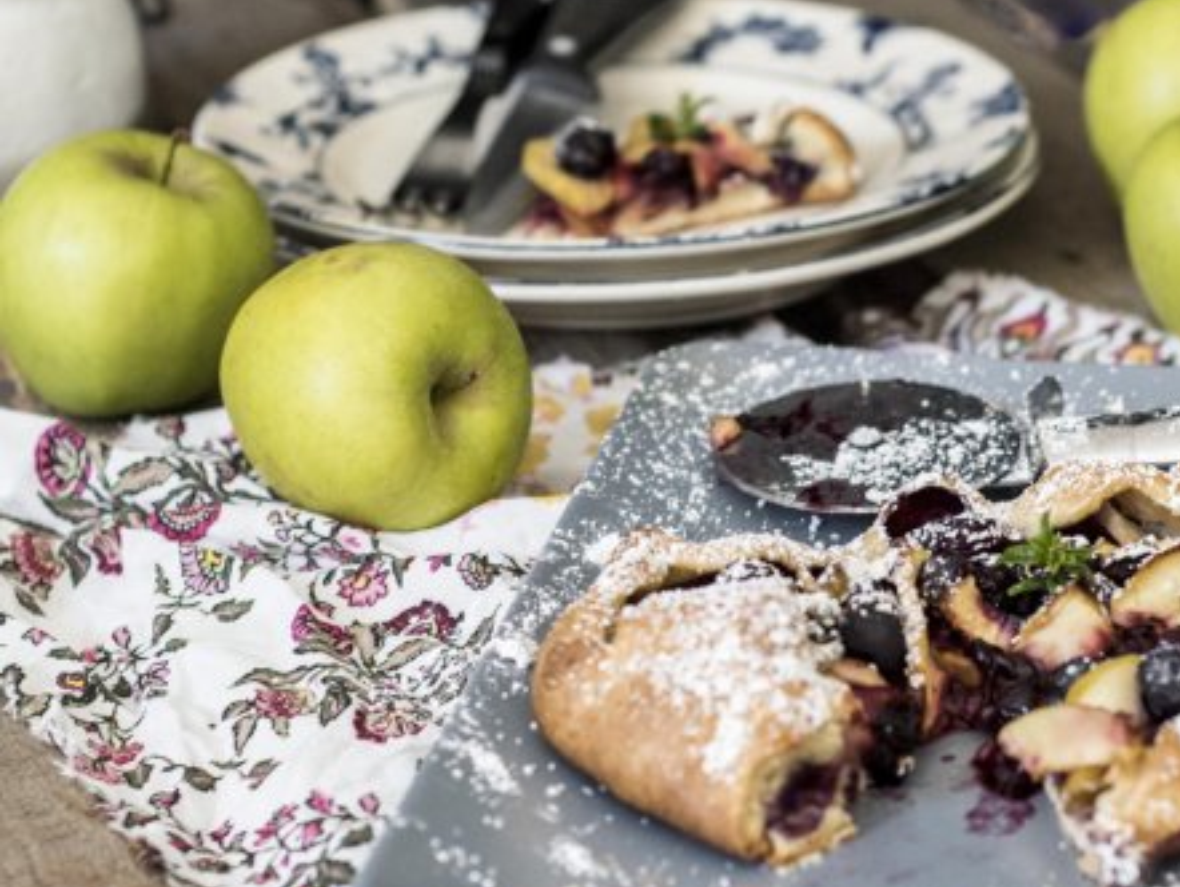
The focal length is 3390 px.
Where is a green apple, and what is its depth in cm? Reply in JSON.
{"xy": [380, 386], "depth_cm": 82.6}
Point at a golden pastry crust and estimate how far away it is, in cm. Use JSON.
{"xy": [1141, 794], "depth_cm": 66.6}
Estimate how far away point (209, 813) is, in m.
0.730
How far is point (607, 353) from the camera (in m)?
0.961
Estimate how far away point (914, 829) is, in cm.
68.6
